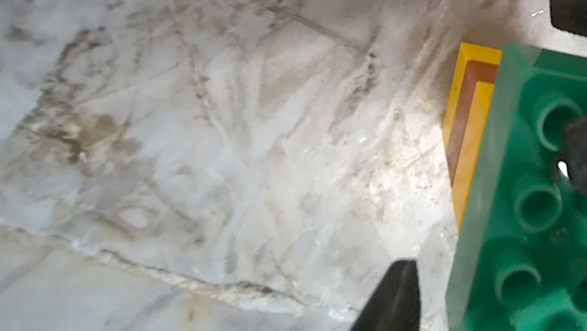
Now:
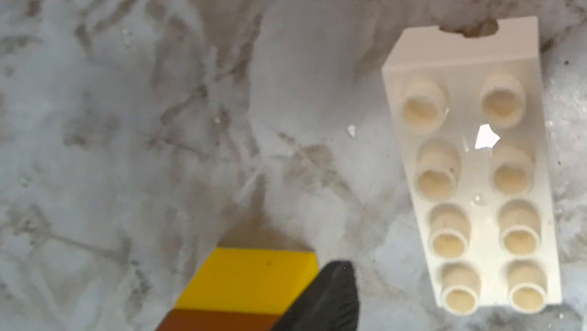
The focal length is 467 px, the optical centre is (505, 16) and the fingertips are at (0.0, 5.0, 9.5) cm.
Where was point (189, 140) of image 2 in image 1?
out of view
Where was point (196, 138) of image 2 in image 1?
out of view
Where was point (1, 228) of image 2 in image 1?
[245, 5]
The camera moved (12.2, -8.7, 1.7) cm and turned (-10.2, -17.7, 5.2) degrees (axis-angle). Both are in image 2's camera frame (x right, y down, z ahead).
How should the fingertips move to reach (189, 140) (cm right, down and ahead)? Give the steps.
Match in image 1: out of view, so can't triangulate
Depth ≈ 12.8 cm
Right of the camera ≈ -8.6 cm
Down from the camera ≈ 3.2 cm
From the fingertips = (right, down, depth) - fingertips = (-8.6, 3.2, 12.8) - (0.0, 5.0, 9.5) = (-8.6, -1.8, 3.3) cm
Between the fingers? no
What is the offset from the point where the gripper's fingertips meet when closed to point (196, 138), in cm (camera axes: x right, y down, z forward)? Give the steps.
Match in image 1: out of view, so can't triangulate
Depth ≈ 12.7 cm
Right of the camera ≈ -8.4 cm
Down from the camera ≈ 3.1 cm
From the fingertips = (right, down, depth) - fingertips = (-8.4, 3.1, 12.7) - (0.0, 5.0, 9.5) = (-8.4, -1.9, 3.2) cm
Between the fingers? no
